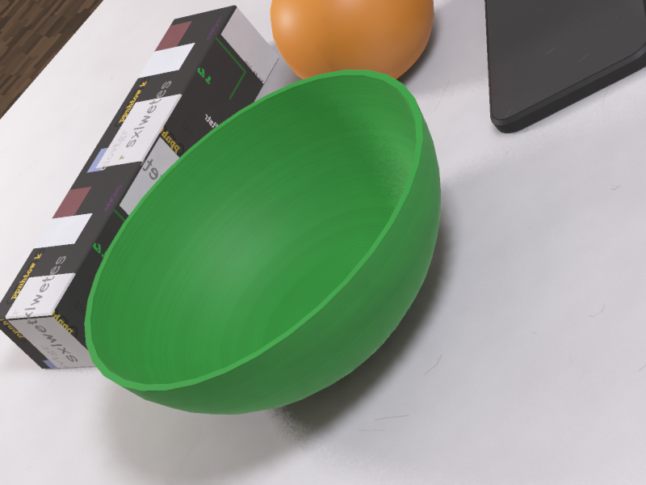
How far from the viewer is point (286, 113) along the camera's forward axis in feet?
2.76

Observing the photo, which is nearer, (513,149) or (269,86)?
(513,149)

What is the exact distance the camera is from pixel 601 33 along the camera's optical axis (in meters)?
0.82

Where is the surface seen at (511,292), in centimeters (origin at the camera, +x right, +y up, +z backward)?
(7.2, -1.9, -75.4)

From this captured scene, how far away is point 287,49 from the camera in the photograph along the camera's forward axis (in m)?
0.89

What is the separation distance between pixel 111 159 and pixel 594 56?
0.25 meters

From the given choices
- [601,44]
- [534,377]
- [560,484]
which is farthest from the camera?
[601,44]

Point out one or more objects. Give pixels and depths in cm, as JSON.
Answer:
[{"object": "box", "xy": [124, 166], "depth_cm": 92.6}]

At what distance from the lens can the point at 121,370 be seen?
0.79m

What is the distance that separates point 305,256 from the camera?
84.6 cm

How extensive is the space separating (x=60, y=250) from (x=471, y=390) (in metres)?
0.26

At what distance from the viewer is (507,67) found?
33.28 inches

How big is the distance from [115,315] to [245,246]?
69mm

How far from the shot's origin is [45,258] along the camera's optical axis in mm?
913

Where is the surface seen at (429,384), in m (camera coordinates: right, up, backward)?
(0.040, -0.053, -0.747)

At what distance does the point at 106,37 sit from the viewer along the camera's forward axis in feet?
3.72

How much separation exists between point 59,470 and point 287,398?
15.6 cm

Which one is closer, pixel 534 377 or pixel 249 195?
pixel 534 377
